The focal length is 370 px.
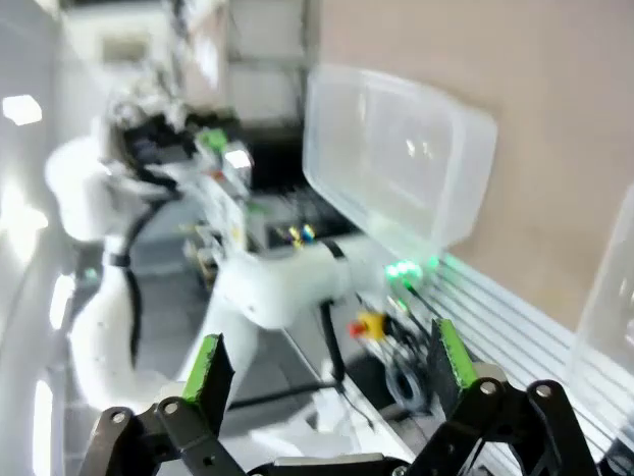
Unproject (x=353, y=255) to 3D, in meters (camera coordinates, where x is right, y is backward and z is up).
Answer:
(0.072, -0.732, -0.034)

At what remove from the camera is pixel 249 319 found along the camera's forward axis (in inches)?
25.87

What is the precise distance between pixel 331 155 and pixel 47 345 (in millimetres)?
3292

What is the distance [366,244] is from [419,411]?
43.2 centimetres

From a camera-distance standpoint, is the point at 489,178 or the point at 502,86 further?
the point at 489,178

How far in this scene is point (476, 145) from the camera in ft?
1.27

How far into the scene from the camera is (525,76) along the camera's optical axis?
346 millimetres

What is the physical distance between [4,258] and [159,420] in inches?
123.89

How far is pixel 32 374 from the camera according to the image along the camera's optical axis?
218.3cm

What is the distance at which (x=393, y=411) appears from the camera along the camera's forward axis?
33.54 inches

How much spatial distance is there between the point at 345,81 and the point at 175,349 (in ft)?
12.31

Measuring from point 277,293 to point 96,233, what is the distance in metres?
0.32

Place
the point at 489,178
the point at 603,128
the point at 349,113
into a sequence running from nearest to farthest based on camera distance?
1. the point at 603,128
2. the point at 489,178
3. the point at 349,113

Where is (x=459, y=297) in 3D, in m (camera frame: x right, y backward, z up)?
(0.279, -0.687, -0.115)

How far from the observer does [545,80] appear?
1.061 ft

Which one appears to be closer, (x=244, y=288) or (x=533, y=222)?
(x=533, y=222)

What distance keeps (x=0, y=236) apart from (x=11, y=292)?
1.446 feet

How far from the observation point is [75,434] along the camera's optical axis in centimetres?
228.7

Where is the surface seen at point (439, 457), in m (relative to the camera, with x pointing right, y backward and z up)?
(0.030, -0.077, -0.054)

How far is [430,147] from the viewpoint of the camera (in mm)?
513

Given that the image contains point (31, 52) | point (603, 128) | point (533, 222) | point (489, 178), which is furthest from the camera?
point (31, 52)

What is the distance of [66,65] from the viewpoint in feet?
11.29

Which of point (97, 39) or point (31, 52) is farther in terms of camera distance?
point (97, 39)
